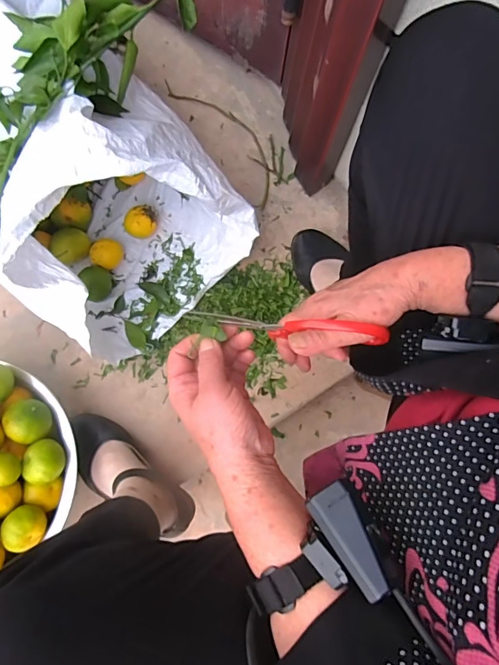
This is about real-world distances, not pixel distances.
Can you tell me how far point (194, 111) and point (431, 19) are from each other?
20.88 inches

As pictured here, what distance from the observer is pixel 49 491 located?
1.969 ft

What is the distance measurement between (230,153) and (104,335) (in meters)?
0.410

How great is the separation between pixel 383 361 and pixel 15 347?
613mm

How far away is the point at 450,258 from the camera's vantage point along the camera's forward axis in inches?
13.68

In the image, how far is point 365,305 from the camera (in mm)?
349

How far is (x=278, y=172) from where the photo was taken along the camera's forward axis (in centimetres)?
80.5

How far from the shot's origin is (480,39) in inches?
14.96

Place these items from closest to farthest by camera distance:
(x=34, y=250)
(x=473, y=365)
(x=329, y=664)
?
(x=329, y=664) < (x=473, y=365) < (x=34, y=250)

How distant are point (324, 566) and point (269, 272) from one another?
0.546m

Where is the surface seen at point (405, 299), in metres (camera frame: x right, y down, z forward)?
(0.121, -0.026, 0.348)

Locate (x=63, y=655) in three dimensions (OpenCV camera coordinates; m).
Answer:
(-0.111, 0.192, 0.245)

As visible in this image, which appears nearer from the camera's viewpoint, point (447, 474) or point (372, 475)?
point (447, 474)

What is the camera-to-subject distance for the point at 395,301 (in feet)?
1.139

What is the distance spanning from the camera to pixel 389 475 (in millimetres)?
328

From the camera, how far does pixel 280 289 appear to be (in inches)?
29.67

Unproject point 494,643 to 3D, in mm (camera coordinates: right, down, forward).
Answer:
(103, 132, 188)

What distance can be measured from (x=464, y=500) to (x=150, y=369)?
1.774ft

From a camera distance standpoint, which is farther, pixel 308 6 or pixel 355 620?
pixel 308 6

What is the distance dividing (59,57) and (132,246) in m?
0.323

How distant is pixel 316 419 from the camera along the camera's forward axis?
0.814 meters

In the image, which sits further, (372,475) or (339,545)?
(372,475)

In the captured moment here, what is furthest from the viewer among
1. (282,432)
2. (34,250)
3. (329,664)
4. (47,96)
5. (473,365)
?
(282,432)
